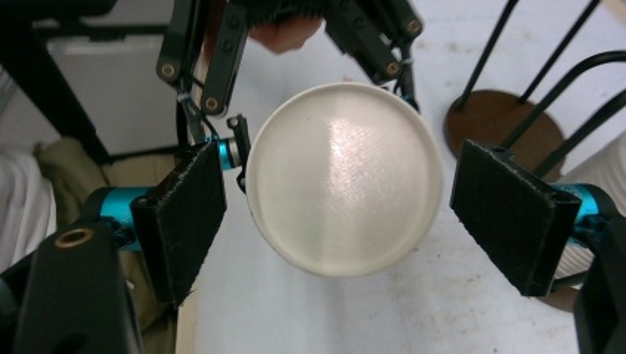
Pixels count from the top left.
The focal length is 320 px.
Quick one: depth of point (431, 121)? Reply in plain English.
The range from the camera to point (431, 121) is 0.314 m.

Quick one: depth of point (278, 96)? Reply in plain English.
The range from the camera to point (278, 96) is 0.330 m.

Quick one: depth of point (609, 148)? Reply in plain English.
The range from the camera to point (609, 148) is 0.178 m.

Quick one: depth of point (455, 236)? Reply in plain English.
The range from the camera to point (455, 236) is 0.252 m.

Quick one: depth of point (22, 162)? Reply in plain English.
The range from the camera to point (22, 162) is 0.321 m.

